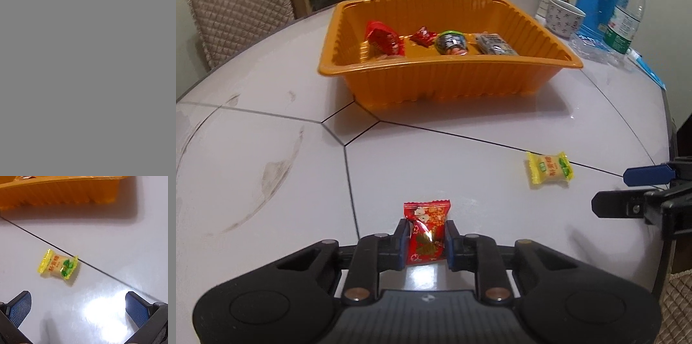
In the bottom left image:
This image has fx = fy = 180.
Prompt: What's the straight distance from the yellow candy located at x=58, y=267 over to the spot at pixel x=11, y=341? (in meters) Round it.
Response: Roughly 0.15 meters

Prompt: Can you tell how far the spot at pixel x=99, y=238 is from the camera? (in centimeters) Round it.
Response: Roughly 23 centimeters

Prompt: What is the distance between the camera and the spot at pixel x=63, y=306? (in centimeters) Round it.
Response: Roughly 20 centimeters

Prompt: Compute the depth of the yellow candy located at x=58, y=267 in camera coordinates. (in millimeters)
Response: Roughly 209 millimeters

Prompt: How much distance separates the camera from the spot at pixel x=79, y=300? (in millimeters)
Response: Roughly 199 millimeters

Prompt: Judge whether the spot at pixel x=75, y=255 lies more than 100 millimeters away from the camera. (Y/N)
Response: Y

